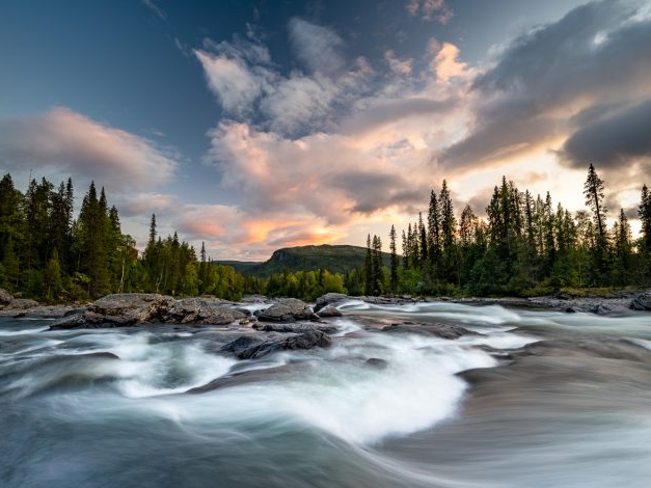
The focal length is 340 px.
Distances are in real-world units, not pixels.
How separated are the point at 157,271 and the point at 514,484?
279 ft

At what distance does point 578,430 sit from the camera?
434 centimetres

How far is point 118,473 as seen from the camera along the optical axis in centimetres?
316

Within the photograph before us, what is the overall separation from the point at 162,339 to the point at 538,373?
1262 cm

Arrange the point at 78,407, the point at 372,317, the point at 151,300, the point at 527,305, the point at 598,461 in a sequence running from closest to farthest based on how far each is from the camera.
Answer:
the point at 598,461, the point at 78,407, the point at 151,300, the point at 372,317, the point at 527,305

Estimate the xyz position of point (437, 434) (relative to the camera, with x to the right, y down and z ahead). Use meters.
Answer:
(1.60, 2.73, 4.89)

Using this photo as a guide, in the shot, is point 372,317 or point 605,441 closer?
point 605,441

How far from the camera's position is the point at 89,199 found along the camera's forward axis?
6110cm

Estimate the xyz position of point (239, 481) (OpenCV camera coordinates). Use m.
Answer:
(-0.75, 2.07, 2.96)

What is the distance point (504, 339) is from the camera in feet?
41.3

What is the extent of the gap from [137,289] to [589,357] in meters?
74.4

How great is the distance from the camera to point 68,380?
22.7ft

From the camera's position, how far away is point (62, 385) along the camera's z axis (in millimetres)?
6632

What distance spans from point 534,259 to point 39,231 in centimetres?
8430

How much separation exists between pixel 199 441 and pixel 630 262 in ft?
230

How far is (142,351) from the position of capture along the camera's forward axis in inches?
440

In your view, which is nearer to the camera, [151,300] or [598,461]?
[598,461]

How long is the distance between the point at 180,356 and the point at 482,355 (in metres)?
8.87

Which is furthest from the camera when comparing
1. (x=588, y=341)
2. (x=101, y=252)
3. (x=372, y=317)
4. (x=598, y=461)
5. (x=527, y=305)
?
(x=101, y=252)

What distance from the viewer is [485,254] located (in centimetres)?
5979

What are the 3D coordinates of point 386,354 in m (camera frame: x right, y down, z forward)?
(1.62, 2.94, 9.05)

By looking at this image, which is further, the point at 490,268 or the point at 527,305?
the point at 490,268

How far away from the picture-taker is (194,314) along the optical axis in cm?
1902
